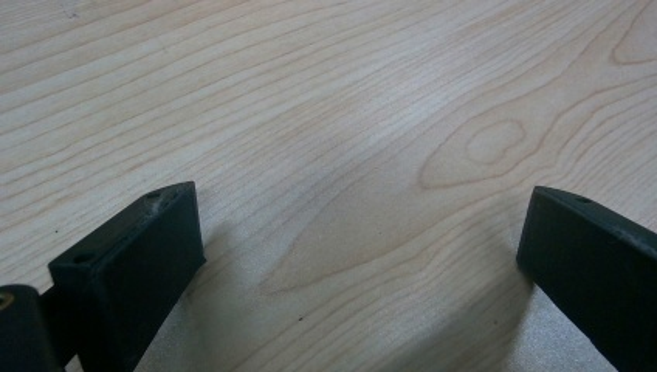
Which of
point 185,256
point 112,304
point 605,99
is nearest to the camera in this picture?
point 112,304

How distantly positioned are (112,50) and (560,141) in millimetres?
171

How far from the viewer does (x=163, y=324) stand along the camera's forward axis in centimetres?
9.0

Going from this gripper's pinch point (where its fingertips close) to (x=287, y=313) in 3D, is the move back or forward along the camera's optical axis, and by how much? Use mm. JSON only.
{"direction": "back", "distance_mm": 23}

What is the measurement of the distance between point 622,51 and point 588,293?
0.12 metres

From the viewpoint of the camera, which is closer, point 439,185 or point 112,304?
point 112,304

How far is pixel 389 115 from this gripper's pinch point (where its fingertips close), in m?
0.04

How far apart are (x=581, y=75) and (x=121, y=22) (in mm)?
185

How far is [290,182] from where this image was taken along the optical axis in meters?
0.11

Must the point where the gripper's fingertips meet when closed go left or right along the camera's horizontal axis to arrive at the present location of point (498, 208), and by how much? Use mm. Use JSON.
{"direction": "right", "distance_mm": 43}

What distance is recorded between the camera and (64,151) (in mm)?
112

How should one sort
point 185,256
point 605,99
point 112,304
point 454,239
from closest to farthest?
point 112,304 → point 185,256 → point 454,239 → point 605,99

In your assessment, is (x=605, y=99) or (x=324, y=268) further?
(x=605, y=99)

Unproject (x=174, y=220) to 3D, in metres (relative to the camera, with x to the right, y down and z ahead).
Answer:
(-0.035, 0.008, 0.075)

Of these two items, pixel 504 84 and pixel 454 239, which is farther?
pixel 504 84

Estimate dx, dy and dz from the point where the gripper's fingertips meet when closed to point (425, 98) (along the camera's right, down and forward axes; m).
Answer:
(0.026, -0.039, 0.009)

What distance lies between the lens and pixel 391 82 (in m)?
0.12

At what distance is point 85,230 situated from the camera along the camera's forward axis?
0.330 feet

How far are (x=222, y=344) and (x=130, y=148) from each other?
7.2 centimetres

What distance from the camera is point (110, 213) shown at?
103 mm

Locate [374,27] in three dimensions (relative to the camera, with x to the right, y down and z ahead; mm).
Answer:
(19, -66, 138)

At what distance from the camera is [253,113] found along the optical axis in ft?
0.39

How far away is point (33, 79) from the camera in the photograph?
0.13m

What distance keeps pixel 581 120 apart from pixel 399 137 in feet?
0.22

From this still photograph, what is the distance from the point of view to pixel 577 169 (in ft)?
0.36

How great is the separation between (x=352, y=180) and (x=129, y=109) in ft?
0.28

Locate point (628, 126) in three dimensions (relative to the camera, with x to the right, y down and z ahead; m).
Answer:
(0.105, -0.021, 0.117)
